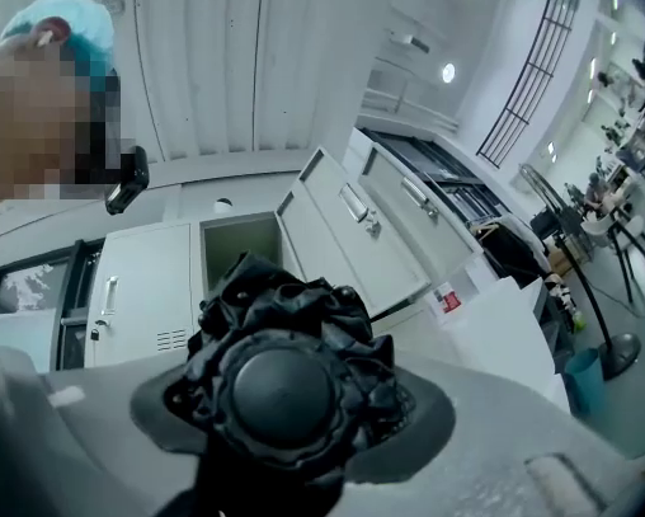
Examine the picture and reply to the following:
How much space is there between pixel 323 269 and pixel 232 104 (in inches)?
52.46

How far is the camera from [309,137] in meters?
1.471

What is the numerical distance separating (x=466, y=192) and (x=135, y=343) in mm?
4582

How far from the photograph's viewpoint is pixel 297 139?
56.64 inches

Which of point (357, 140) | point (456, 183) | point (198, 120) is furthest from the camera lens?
point (456, 183)

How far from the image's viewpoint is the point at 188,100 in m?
0.820

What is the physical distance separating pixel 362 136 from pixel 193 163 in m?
2.300

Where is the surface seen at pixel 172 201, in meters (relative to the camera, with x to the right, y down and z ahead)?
(-0.972, -0.373, 0.988)

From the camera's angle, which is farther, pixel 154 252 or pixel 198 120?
pixel 198 120

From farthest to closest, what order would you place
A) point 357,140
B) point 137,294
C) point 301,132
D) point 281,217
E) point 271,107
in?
point 357,140 > point 301,132 > point 271,107 > point 281,217 > point 137,294

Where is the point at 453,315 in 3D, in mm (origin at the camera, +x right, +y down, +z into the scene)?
(419, 181, 557)

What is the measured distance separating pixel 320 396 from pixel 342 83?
1.534 meters

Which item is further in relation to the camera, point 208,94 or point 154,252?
point 208,94

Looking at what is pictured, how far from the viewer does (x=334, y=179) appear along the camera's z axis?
1.444 feet

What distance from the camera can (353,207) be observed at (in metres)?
0.395

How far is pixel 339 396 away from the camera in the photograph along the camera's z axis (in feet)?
0.233

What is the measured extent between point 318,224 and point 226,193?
102.8 cm

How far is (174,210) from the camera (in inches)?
37.72

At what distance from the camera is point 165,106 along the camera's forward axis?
2.500ft

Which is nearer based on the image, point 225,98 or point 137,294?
point 137,294

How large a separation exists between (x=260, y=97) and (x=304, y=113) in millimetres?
367

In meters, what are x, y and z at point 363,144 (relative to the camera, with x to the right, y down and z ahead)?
(0.577, -1.477, 2.292)

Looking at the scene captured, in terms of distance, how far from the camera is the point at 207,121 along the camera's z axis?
0.993 metres
